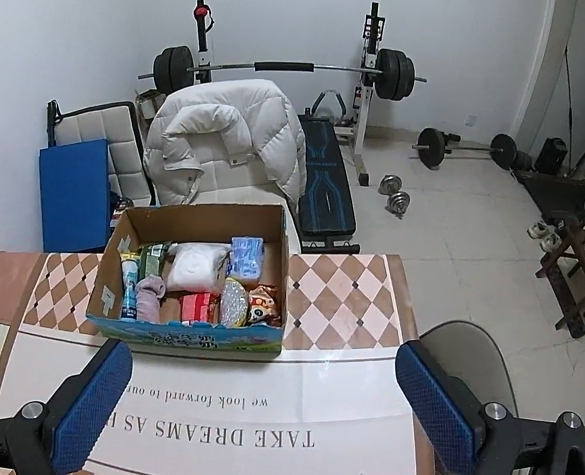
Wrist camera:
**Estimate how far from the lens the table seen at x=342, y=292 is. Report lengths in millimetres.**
623

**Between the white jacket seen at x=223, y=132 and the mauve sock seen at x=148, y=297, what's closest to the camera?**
mauve sock

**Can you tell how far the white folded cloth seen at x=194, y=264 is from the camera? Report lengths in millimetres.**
575

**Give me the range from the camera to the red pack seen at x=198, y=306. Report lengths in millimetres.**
539

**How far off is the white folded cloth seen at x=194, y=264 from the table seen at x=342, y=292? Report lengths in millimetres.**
292

